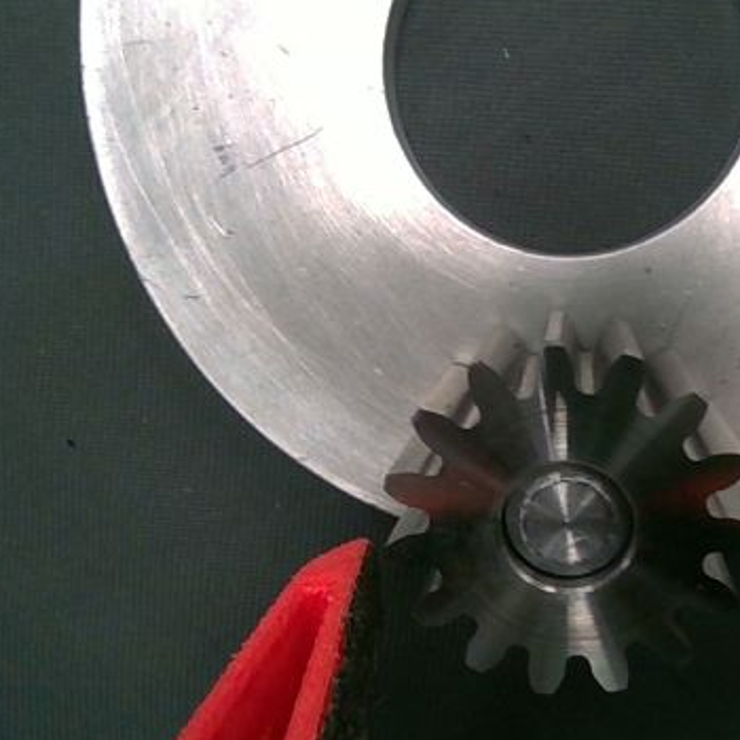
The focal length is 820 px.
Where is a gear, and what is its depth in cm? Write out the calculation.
Location: (569, 525)
Endpoints: (447, 403), (675, 617)
Size in the image = √((675 - 447)² + (617 - 403)²) = 313 px
Physical size ≈ 3.6 cm
Distance from the camera = focal length · physical size / size in the image = 820 · 3.6 / 313 = 9.4 cm
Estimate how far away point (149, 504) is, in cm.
13.1
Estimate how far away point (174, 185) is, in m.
0.12
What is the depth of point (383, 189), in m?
0.11
